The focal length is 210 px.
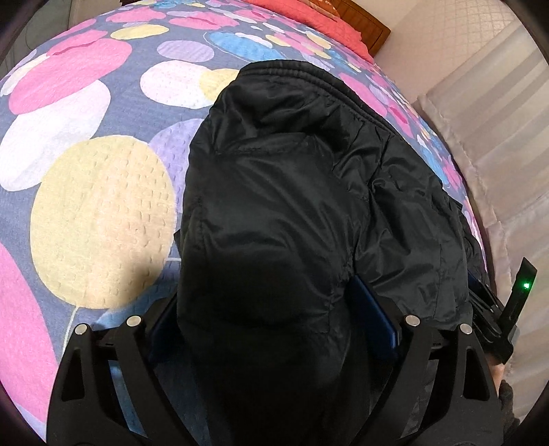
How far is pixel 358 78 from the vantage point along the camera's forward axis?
50.1cm

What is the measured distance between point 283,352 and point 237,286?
37 mm

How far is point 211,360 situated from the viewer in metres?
0.074

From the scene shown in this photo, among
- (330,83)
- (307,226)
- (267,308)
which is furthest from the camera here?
(330,83)

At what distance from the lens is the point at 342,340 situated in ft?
0.306

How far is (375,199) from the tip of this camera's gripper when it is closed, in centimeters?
10.0

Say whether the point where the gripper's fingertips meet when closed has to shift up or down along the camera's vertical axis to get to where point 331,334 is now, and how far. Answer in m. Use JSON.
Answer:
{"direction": "down", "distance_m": 0.021}

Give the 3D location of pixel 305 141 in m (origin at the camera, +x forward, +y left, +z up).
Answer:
(0.143, -0.021, 0.058)

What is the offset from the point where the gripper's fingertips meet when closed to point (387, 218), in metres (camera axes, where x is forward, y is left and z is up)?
(0.021, -0.088, 0.039)

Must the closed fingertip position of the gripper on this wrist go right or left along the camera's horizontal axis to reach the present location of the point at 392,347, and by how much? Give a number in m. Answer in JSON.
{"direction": "right", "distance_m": 0.043}

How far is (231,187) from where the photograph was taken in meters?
0.107

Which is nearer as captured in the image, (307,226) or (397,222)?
(307,226)

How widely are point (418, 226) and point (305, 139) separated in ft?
0.395

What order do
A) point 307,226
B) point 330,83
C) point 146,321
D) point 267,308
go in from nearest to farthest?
point 146,321 → point 267,308 → point 307,226 → point 330,83

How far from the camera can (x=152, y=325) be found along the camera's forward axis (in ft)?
0.209

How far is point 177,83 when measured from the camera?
145 millimetres

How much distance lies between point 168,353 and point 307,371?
0.208 ft

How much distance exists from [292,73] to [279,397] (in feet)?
0.650

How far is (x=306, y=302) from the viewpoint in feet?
0.306

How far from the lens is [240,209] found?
10.0 centimetres

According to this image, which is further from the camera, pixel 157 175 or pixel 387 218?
pixel 387 218

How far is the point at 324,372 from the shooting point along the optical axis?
0.266 ft

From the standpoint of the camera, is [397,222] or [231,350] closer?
[231,350]

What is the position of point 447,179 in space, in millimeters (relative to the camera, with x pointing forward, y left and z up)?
(542, -594, 150)

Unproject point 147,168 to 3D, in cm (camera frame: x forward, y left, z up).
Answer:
(10.4, 7.5, 3.2)

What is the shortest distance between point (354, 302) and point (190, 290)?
8.0 centimetres

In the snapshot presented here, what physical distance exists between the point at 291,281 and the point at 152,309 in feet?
0.207
